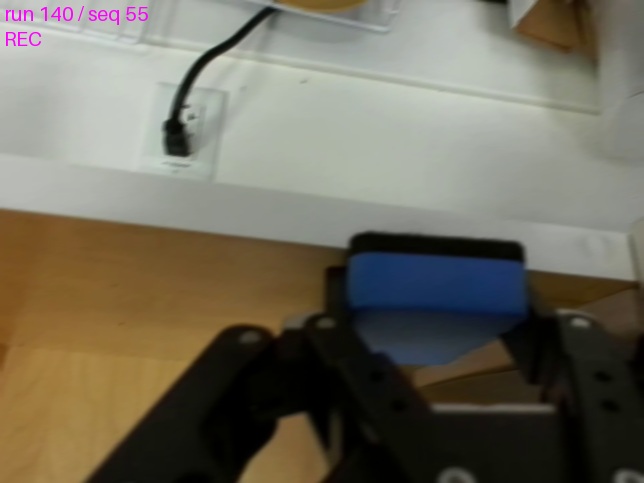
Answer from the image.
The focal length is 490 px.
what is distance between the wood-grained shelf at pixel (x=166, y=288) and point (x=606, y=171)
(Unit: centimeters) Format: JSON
{"answer_cm": 55.2}
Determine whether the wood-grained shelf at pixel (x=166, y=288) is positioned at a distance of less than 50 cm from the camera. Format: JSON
{"answer": true}
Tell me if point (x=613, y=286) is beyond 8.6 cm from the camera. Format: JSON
{"answer": true}
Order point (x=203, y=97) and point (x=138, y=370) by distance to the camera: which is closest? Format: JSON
{"answer": "point (x=138, y=370)"}
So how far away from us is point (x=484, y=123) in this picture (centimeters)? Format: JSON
{"answer_cm": 58.0}
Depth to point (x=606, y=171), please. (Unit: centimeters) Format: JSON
{"answer_cm": 57.9}
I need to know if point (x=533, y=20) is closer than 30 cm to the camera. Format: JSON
{"answer": false}
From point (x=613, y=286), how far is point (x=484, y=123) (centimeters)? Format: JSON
{"answer_cm": 43.9}
